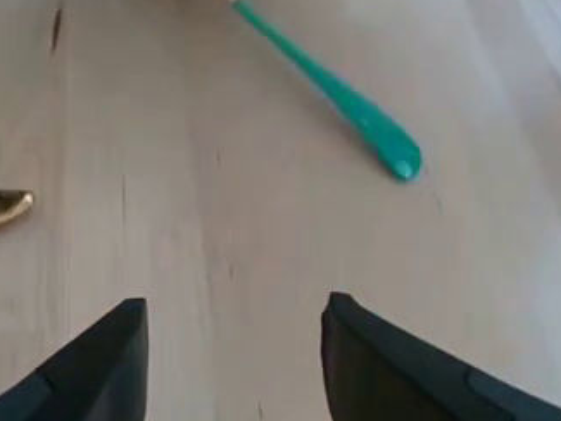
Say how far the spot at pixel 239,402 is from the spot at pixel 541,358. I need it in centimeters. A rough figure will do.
13

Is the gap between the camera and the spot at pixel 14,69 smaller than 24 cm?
yes

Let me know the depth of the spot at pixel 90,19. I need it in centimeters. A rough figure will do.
21

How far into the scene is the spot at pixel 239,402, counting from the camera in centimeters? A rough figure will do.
17

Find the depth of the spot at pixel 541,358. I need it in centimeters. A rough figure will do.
24

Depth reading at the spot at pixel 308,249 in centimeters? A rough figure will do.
21

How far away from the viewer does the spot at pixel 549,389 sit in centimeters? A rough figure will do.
23

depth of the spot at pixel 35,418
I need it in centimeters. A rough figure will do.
6

